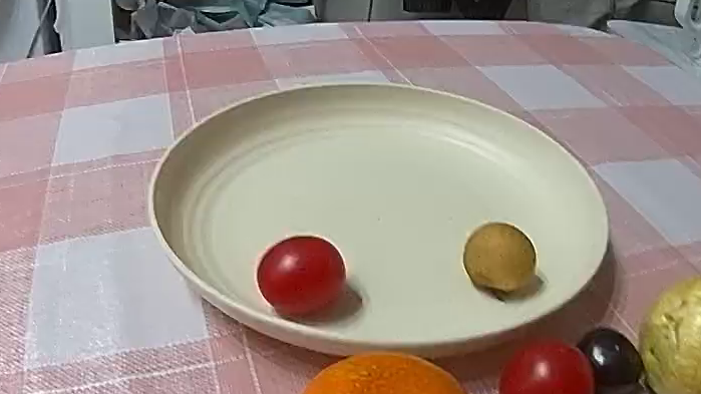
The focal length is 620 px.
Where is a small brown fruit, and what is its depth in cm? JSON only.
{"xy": [500, 257], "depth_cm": 28.3}
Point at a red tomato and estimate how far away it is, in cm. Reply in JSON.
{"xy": [300, 275], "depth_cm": 25.9}
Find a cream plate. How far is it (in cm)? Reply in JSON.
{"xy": [243, 131], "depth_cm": 37.1}
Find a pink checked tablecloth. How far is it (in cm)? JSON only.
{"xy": [2, 302], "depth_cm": 26.9}
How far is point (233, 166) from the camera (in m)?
0.358
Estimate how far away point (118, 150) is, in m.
0.383
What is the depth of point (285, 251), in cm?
26.4
